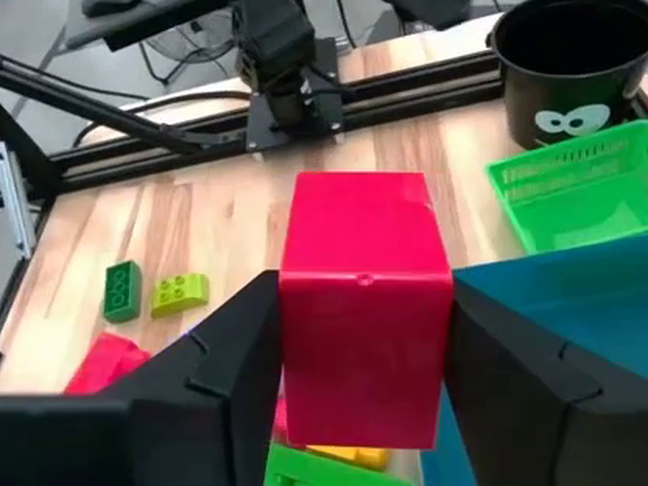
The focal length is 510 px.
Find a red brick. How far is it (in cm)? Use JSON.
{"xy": [365, 310], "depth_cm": 9.3}
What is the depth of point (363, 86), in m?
0.65
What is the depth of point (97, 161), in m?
0.72
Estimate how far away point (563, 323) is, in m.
0.42
